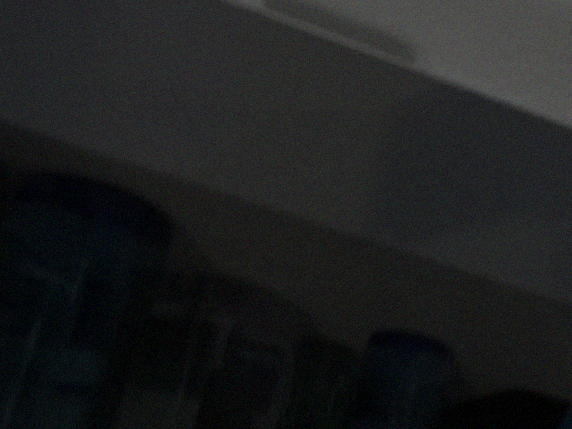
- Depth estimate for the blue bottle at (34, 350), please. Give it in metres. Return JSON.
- {"answer_m": 0.239}
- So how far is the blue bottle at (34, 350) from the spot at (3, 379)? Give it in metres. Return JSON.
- {"answer_m": 0.011}
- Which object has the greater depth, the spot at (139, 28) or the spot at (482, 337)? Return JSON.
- {"answer": "spot at (482, 337)"}
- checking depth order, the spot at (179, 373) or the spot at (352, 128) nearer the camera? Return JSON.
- {"answer": "spot at (352, 128)"}
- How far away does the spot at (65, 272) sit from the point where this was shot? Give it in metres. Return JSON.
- {"answer_m": 0.248}
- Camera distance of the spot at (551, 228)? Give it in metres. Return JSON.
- {"answer_m": 0.272}
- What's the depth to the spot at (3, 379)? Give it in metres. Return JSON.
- {"answer_m": 0.235}
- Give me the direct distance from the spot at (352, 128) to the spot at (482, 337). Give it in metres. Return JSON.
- {"answer_m": 0.092}
